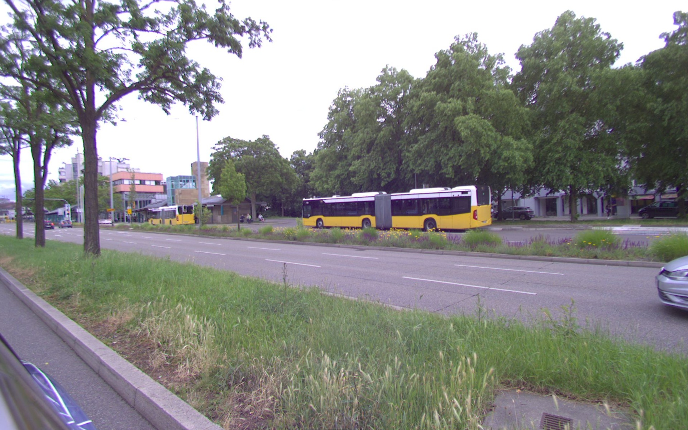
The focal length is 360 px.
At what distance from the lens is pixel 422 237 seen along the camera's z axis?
15.7 m

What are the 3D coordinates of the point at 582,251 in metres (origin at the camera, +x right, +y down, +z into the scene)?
(8.12, 1.23, 11.90)

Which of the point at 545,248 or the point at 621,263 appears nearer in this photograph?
the point at 621,263

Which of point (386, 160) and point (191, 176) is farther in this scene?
point (191, 176)

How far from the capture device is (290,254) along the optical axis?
15088 millimetres

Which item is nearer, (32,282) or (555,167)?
(32,282)

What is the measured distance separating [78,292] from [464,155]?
23.8 m

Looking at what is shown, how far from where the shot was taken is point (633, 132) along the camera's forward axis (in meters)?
25.5

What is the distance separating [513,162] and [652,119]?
10.6m

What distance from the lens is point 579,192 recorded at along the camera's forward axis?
91.2ft

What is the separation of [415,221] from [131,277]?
21.3m

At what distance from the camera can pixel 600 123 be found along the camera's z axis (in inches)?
992

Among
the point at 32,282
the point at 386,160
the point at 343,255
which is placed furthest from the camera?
the point at 386,160

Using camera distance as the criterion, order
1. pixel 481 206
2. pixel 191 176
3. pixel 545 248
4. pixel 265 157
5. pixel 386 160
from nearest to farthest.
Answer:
pixel 545 248, pixel 481 206, pixel 386 160, pixel 265 157, pixel 191 176

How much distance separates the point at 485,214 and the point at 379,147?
12.2 metres

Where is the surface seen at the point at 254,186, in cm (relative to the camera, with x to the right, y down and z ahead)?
(-1194, -375, 5055)

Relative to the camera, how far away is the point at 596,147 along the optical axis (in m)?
28.9

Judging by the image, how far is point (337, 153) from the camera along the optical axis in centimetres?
3848

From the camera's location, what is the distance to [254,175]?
51.7m

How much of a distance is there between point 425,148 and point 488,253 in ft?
59.5

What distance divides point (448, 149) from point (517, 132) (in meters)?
4.80

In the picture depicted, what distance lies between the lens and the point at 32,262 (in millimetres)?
10692

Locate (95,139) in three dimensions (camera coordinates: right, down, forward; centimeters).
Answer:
(-771, -229, 1132)
